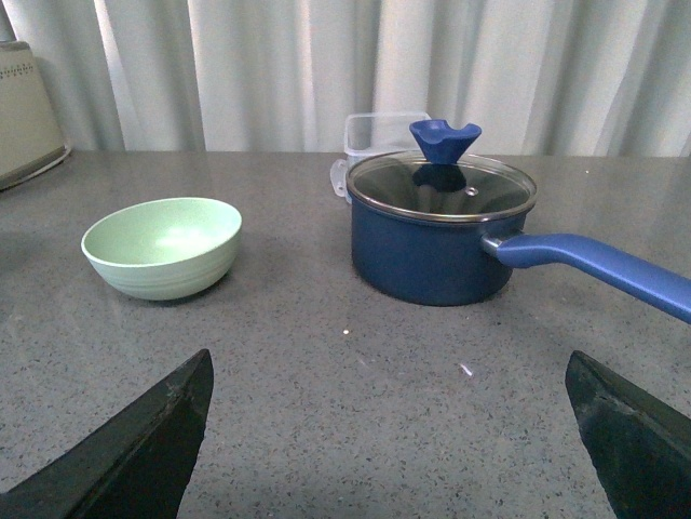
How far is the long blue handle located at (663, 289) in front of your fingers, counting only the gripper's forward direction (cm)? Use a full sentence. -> In the pointing direction, the distance still to close between the jaws and the long blue handle located at (663, 289) is 12.1 cm.
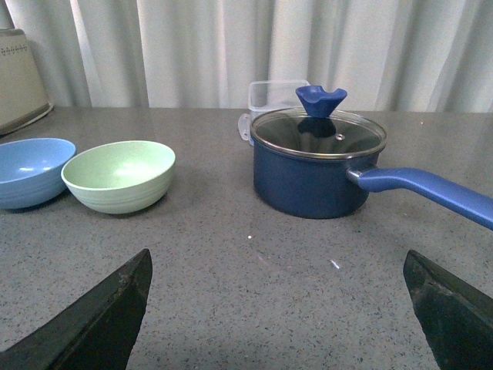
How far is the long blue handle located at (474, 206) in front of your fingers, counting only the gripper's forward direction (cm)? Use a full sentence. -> In the pointing direction, the distance still to close between the jaws and the long blue handle located at (474, 206) is 12.0 cm.
